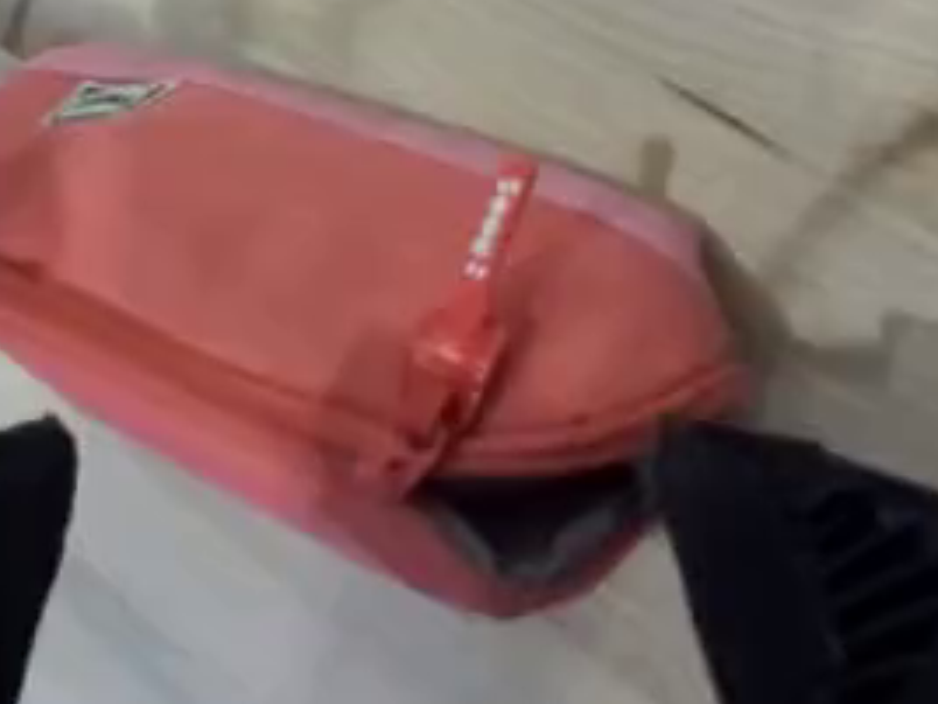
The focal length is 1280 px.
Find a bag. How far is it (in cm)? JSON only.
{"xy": [369, 309], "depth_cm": 27.4}
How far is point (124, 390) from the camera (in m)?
0.293
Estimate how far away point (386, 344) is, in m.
0.268
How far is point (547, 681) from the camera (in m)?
0.344
